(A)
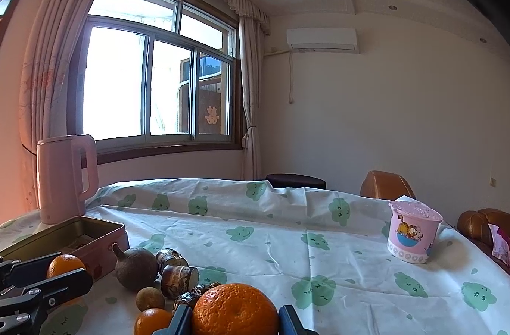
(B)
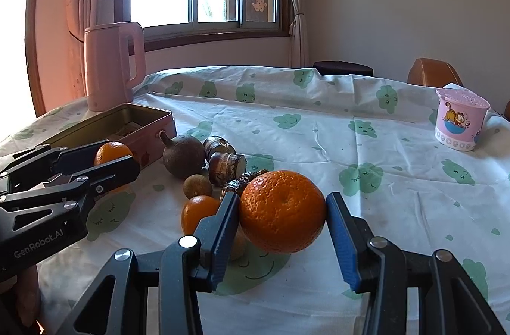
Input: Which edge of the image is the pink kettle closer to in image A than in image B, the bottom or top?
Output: bottom
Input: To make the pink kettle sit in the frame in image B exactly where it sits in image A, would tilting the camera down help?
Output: no
